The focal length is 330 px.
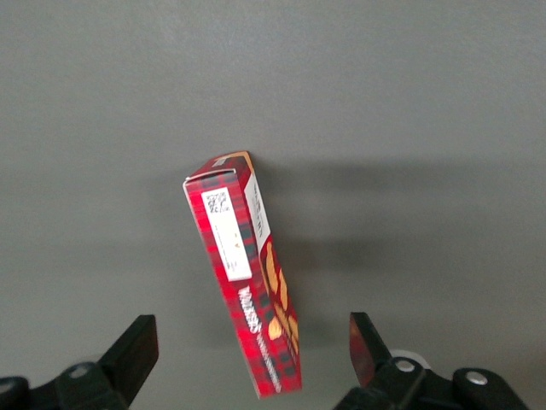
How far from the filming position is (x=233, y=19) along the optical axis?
0.963 feet

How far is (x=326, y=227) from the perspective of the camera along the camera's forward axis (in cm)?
35.6

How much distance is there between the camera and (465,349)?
0.401 m

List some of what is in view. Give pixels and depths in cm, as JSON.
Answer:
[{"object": "red cookie box", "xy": [247, 290], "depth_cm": 26.8}]

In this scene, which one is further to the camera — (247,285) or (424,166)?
(424,166)

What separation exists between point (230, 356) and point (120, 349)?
1.094 feet

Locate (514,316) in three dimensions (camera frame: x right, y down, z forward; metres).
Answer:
(0.278, 0.124, 0.383)

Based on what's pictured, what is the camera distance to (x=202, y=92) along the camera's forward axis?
1.034 feet

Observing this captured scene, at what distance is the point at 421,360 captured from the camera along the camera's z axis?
409 millimetres

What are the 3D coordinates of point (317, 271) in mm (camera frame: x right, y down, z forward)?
(48, 70, 374)

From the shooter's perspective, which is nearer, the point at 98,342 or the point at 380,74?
the point at 380,74

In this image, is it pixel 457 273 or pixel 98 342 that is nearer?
pixel 457 273

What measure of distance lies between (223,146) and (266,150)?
43mm

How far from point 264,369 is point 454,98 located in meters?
0.303

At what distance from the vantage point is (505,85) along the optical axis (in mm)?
302

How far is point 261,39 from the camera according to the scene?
0.298 m

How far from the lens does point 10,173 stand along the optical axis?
0.350 meters

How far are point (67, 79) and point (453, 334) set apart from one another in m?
0.503
